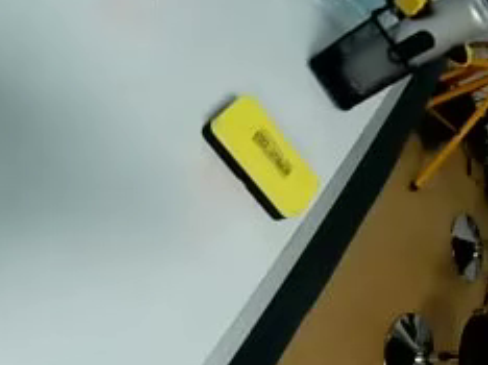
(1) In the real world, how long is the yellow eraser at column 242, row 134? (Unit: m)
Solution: 0.109 m or so.
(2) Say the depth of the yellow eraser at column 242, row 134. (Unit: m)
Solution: That's 0.361 m.
